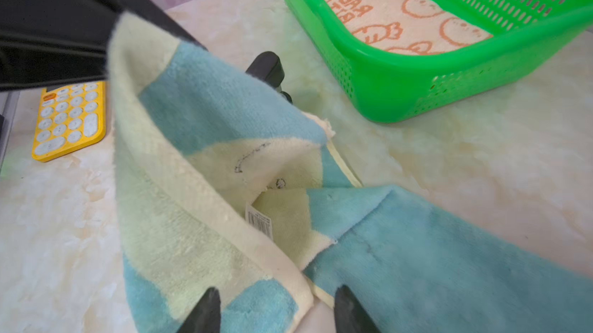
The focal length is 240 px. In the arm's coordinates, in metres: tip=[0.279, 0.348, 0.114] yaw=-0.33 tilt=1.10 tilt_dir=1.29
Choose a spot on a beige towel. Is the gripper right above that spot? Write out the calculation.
Beige towel: pixel (392, 18)
Where the gripper would land: (285, 321)
Error right in the image: about 0.139 m
Error up in the image: about 0.281 m
Image right, in the arm's axes = (cos(yaw), sin(yaw)) = (cos(-0.33), sin(-0.33)) = (0.946, -0.324)
Image up, in the arm's axes = (-sin(yaw), cos(yaw)) = (0.324, 0.946)
Move = error right * image right + error up * image up = 0.139 * (0.946, -0.324) + 0.281 * (0.324, 0.946) = (0.223, 0.221) m
New position = tip + move = (0.279, 0.348) + (0.223, 0.221) = (0.502, 0.569) m
Length of the move = sqrt(0.223^2 + 0.221^2) = 0.314 m
Lined up (within 0.02 m)? 0.314 >= 0.02, so no
